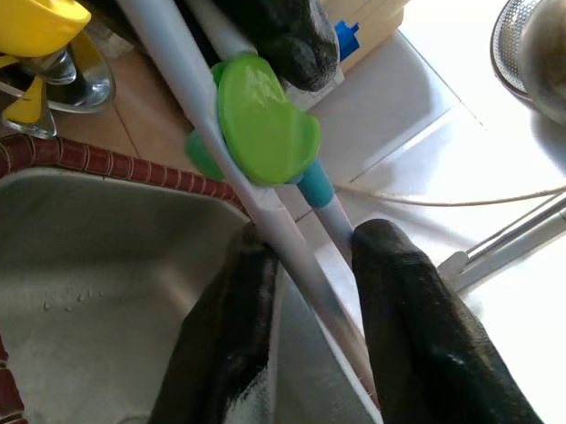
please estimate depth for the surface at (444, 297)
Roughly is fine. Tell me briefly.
It's roughly 6 cm from the lens.

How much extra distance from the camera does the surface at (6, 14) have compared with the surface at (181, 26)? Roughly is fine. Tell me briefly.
By about 13 cm.

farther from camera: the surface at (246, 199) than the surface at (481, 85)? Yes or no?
No

